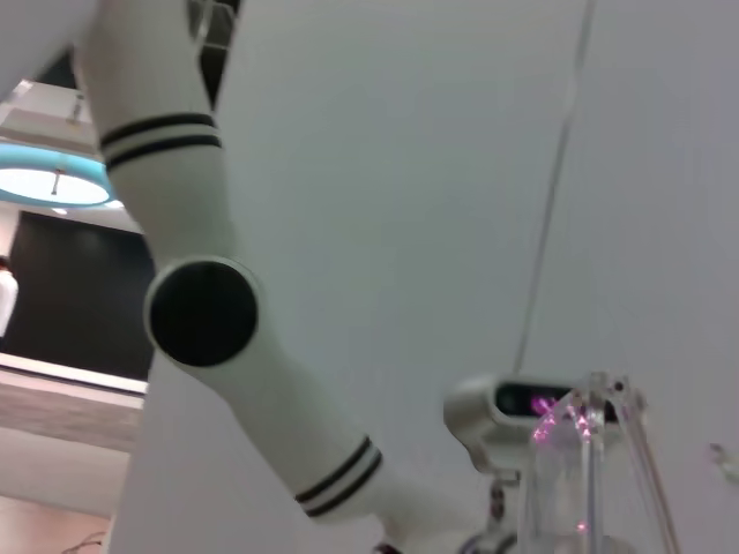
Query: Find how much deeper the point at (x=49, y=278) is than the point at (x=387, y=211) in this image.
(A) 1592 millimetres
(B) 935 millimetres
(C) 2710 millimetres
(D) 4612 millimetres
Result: (D)
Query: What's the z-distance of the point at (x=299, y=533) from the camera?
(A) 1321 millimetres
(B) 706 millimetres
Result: (B)
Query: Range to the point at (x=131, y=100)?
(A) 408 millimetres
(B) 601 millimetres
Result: (A)
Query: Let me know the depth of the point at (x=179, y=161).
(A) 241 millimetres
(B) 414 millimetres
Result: (B)
